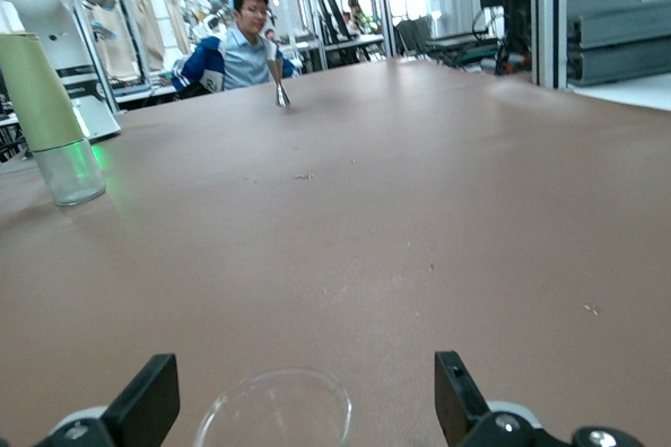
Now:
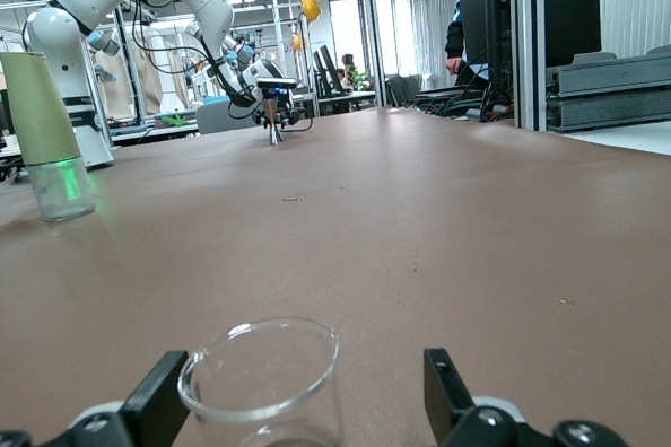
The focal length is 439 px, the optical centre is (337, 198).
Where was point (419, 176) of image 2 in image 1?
[433, 146]
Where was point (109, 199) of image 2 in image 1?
[118, 177]
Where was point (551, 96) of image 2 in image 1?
[572, 48]
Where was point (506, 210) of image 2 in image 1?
[526, 190]
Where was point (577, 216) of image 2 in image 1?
[602, 198]
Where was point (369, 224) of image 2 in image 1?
[383, 208]
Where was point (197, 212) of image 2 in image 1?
[207, 194]
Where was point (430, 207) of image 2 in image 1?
[446, 186]
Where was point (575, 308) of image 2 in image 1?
[601, 318]
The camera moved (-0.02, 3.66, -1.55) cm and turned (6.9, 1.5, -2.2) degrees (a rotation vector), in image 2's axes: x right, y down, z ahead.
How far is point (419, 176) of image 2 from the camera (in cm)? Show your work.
Match in image 1: (433, 146)
Lens distortion: small
Without the rotation = (433, 146) rotated by (-6.9, -1.5, 2.2) degrees = (421, 203)
Shift in y = 203 - 176 = 27 px
Pixels from centre = 203 - 198 = 5 px
Depth = (focal length * move down - pixels from centre * move ahead) / shift = (439 * 3.66 - 5 * (-1.55)) / 27 = (1606.74 - (-7.75)) / 27 = 1614.49 / 27 = 59.8 cm
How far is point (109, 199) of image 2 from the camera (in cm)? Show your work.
Match in image 1: (118, 177)
Lens distortion: small
Without the rotation = (118, 177) rotated by (-6.9, -1.5, 2.2) degrees = (103, 221)
Shift in y = 221 - 199 = 22 px
Pixels from centre = 221 - 198 = 23 px
Depth = (focal length * move down - pixels from centre * move ahead) / shift = (439 * 3.66 - 23 * (-1.55)) / 22 = (1606.74 - (-35.65)) / 22 = 1642.39 / 22 = 74.7 cm
